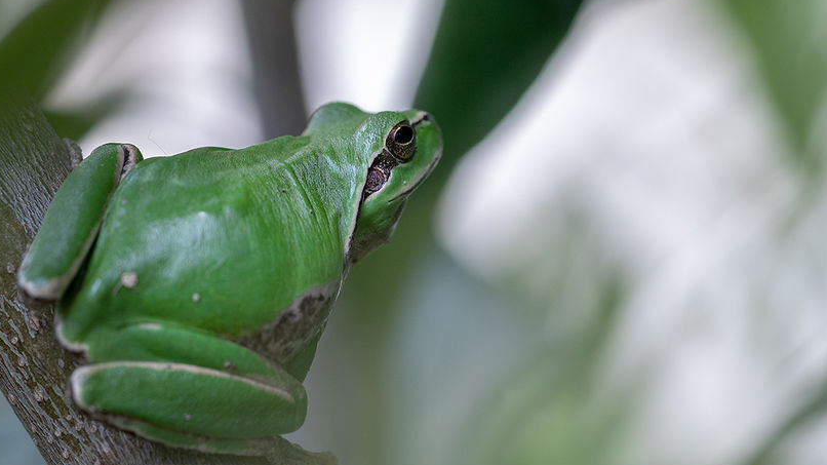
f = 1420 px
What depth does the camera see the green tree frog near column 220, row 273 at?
12.0 cm.
